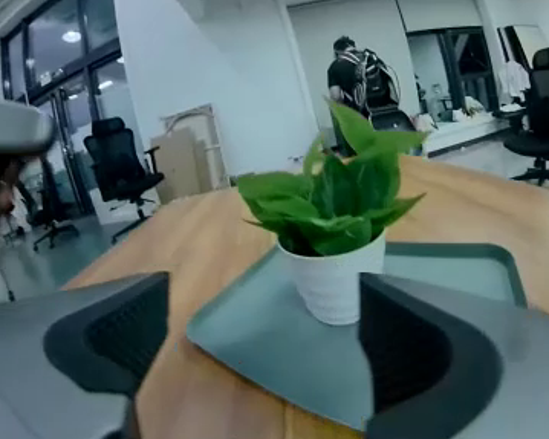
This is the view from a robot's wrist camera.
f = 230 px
Straight-line distance, the point at column 312, row 136 to the pot at column 332, row 280?

Approximately 9.6 ft.

